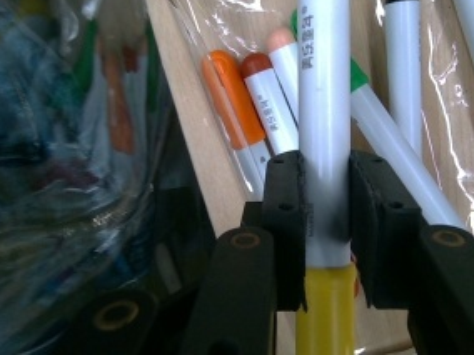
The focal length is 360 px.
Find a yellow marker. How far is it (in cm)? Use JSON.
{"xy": [324, 324], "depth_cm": 10.0}
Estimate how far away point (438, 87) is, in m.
0.177
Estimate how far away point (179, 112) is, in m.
0.187
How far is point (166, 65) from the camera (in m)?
0.182
